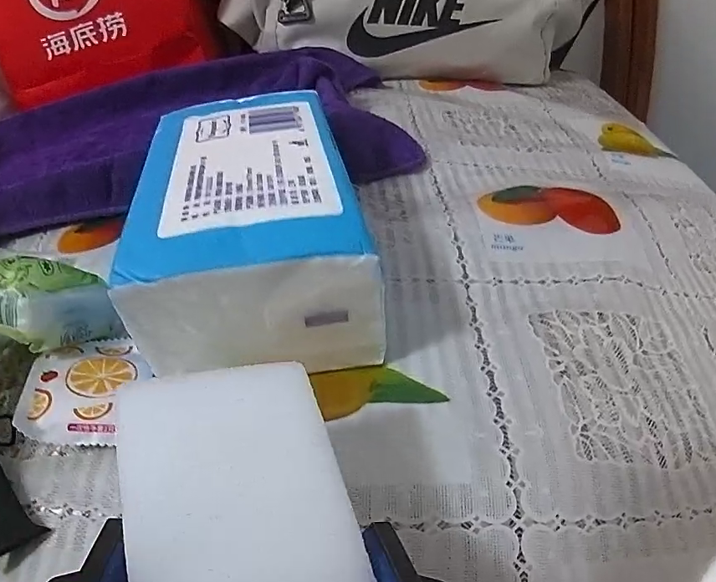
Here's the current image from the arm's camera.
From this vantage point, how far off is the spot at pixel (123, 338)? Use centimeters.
21.4 centimeters.
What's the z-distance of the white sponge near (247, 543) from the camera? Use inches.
3.7 inches.
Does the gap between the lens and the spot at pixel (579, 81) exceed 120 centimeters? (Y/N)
N.
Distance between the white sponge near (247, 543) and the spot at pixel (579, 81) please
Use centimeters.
58.3 centimeters.
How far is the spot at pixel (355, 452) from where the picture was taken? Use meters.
0.163 meters.
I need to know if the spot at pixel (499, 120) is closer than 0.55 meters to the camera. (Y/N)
Y.
